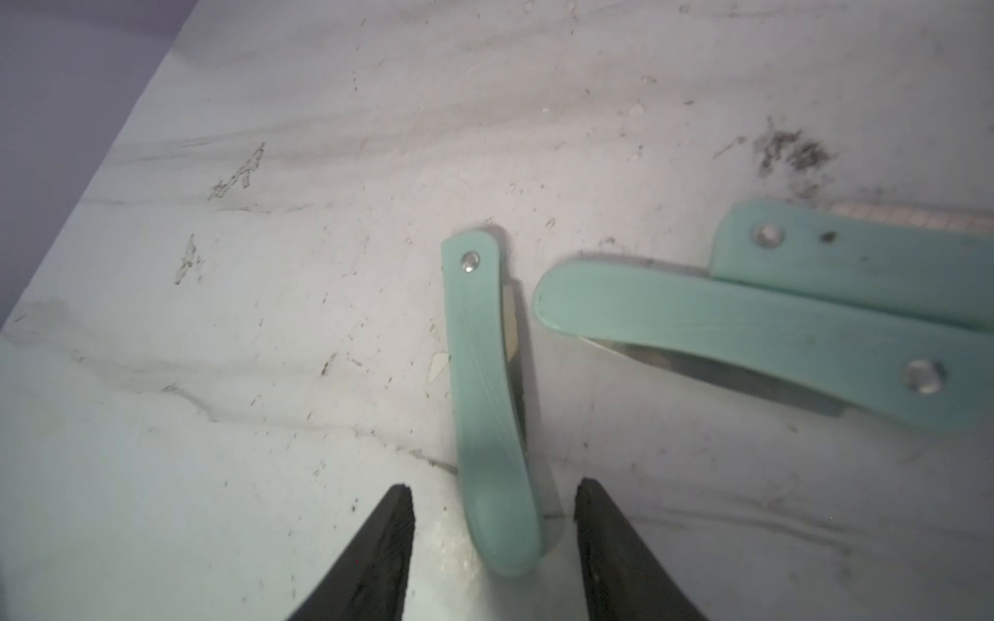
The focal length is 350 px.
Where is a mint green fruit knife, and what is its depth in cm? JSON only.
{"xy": [495, 484], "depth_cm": 9.8}
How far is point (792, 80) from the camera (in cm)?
10.2
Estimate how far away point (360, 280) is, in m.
0.145
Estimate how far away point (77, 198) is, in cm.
27.0
